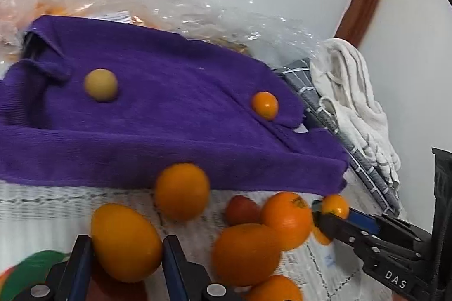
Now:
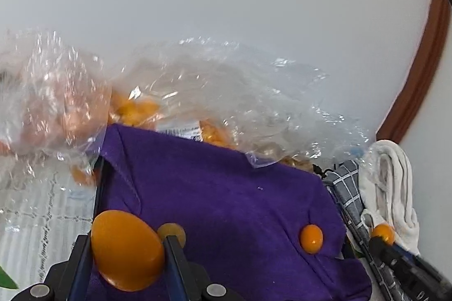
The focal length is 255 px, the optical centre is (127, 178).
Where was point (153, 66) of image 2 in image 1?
out of view
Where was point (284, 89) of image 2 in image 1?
out of view
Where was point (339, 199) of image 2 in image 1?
[292, 86]
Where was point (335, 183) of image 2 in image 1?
[285, 73]
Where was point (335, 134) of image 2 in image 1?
[274, 23]
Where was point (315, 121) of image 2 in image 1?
[250, 12]
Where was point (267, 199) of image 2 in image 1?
[210, 76]
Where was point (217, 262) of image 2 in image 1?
[159, 111]
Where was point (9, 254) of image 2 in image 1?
out of view
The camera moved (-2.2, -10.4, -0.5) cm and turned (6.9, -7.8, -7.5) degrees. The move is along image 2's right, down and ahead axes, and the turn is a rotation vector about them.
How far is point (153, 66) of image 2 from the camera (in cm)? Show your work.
In image 1: out of view, so can't triangulate
Estimated depth: about 28.9 cm
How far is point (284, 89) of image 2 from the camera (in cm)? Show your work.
In image 1: out of view, so can't triangulate
Estimated depth: about 29.2 cm
